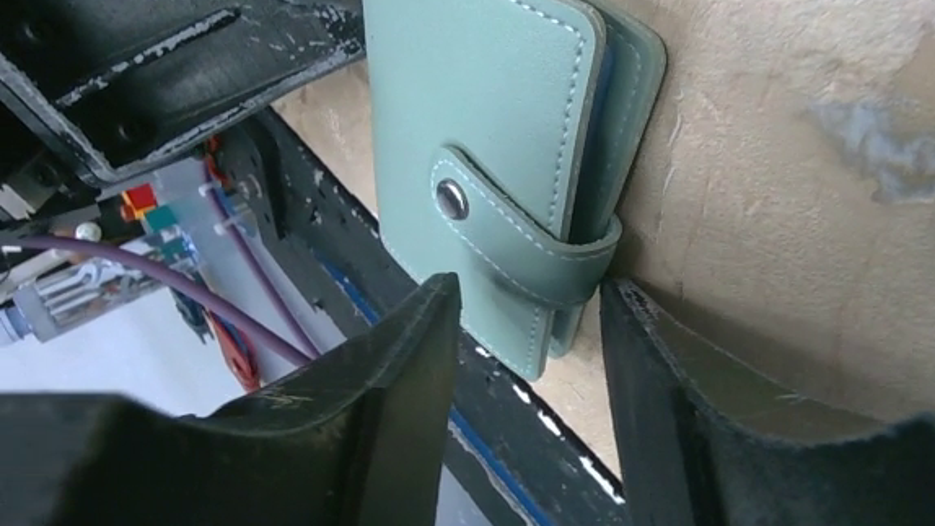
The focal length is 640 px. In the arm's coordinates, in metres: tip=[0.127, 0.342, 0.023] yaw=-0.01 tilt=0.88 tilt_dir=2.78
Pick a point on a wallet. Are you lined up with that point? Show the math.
Wallet: pixel (515, 85)
Where the gripper would land if it went straight down: (528, 287)
Gap right in the picture ≈ 0.001 m
Gap up in the picture ≈ 0.052 m
Picture right, in the arm's axes = (cos(yaw), sin(yaw)) = (cos(-0.01), sin(-0.01)) = (1.000, -0.010)
Picture up, in the arm's axes = (-sin(yaw), cos(yaw)) = (0.010, 1.000)
Move = gap right × picture right + gap up × picture up = 0.001 × (1.000, -0.010) + 0.052 × (0.010, 1.000) = (0.002, 0.052) m
Goal = tip + move = (0.127, 0.342) + (0.002, 0.052) = (0.129, 0.394) m
Length of the move = √(0.002² + 0.052²) = 0.052 m
Lined up (within 0.02 m)? 0.052 ≥ 0.02, so no
